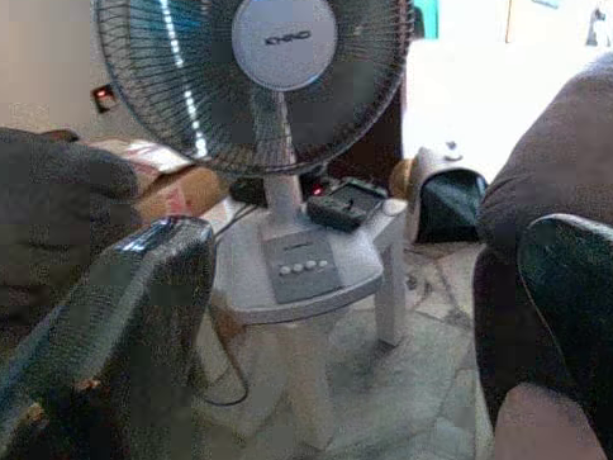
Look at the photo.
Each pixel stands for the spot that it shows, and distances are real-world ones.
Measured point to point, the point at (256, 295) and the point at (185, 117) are 29.6 cm apart.
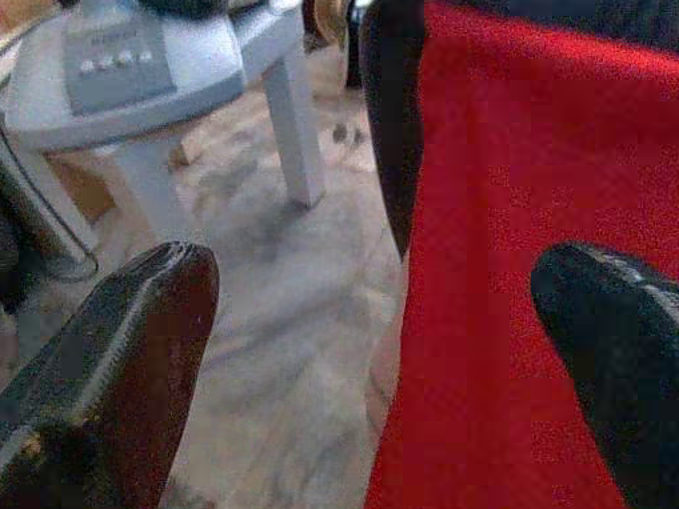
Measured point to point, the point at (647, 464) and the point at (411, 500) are 36.0 cm apart.
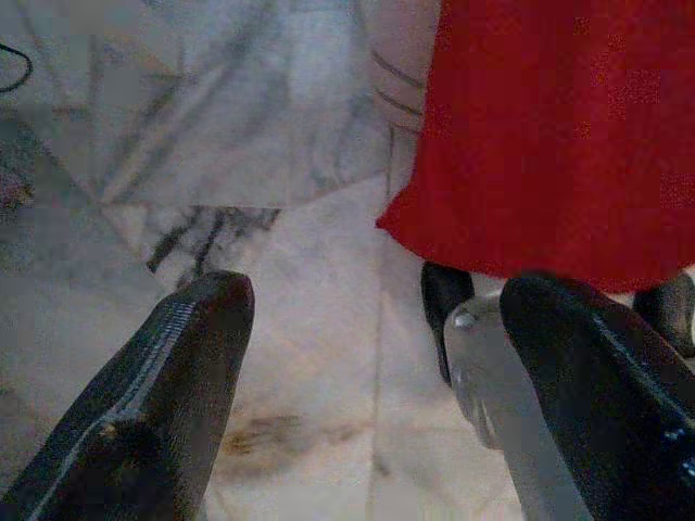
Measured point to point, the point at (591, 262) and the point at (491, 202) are 14.8 cm apart.
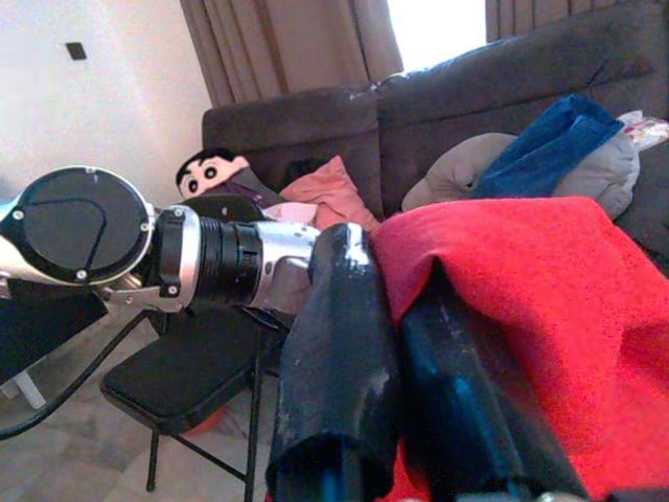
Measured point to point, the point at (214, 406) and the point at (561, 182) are 94.0 cm apart.
